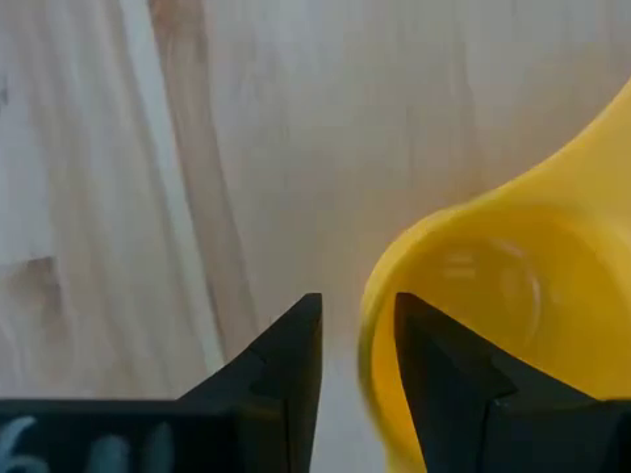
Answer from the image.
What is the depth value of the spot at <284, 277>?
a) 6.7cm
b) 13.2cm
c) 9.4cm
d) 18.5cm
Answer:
b
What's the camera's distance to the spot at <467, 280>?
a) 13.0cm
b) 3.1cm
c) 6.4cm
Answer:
a
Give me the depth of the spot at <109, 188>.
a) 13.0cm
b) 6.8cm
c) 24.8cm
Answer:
a
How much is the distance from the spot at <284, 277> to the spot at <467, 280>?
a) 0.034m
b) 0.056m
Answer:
b
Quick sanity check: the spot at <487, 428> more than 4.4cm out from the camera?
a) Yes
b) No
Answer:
a
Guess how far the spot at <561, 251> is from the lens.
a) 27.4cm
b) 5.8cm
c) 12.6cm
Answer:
c
